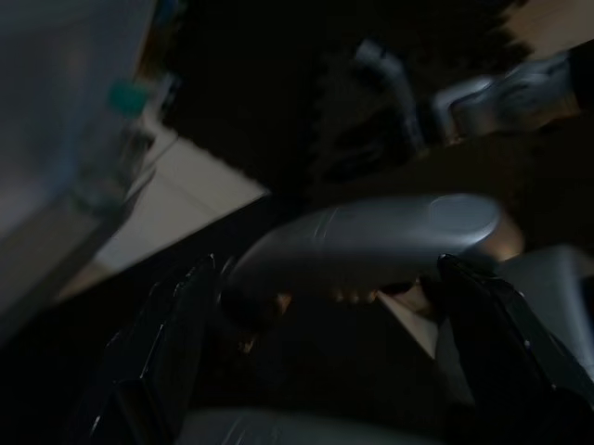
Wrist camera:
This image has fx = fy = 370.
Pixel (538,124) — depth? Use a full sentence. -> Pixel (538,124) is at a depth of 13.3 in.
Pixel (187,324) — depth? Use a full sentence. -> Pixel (187,324) is at a depth of 3.4 in.
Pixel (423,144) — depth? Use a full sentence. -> Pixel (423,144) is at a depth of 15.5 in.
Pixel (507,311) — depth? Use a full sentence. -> Pixel (507,311) is at a depth of 3.1 in.
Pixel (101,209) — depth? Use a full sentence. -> Pixel (101,209) is at a depth of 16.0 in.
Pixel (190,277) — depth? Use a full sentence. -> Pixel (190,277) is at a depth of 3.6 in.
